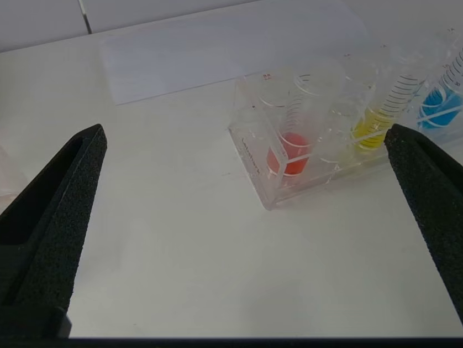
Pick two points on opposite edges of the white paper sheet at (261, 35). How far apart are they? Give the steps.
Physical size ≈ 30.3 cm
Opposite edges: (105, 71), (354, 14)
Size in the image = √((354 - 105)² + (71 - 14)²) = 255 px
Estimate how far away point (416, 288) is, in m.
0.268
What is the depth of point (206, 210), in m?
0.295
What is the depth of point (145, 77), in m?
0.365
